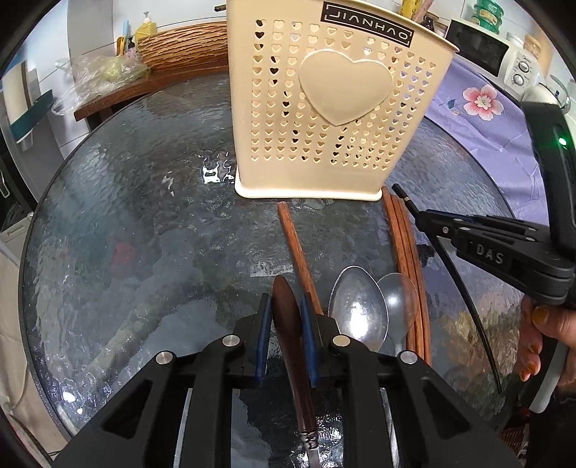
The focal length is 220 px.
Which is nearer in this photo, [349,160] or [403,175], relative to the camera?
[349,160]

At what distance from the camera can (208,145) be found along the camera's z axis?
219mm

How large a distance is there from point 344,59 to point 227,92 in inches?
12.70

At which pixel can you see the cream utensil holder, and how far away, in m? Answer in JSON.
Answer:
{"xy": [324, 108], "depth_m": 0.114}

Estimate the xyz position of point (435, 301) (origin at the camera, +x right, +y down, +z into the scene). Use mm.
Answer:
(120, 48, 146)

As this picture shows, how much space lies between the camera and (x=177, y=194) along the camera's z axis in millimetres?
175

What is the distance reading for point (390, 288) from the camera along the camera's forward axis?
139 mm

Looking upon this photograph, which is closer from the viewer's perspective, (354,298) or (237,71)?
(237,71)

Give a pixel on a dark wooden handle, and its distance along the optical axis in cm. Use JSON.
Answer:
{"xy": [288, 324], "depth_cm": 11.5}

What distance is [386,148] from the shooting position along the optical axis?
0.473 ft

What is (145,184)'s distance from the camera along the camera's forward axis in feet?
0.590

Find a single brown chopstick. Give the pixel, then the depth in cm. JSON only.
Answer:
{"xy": [297, 252], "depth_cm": 15.1}

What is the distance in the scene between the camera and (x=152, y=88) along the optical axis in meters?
0.417

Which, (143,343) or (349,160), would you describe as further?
(349,160)

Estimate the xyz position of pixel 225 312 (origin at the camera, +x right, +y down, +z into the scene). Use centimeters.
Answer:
(-3.8, 4.3, 12.8)

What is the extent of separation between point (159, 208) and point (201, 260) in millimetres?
68

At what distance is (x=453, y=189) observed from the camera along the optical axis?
0.777 ft

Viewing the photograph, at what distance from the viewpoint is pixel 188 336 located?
116mm

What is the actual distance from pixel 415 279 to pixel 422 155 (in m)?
0.232
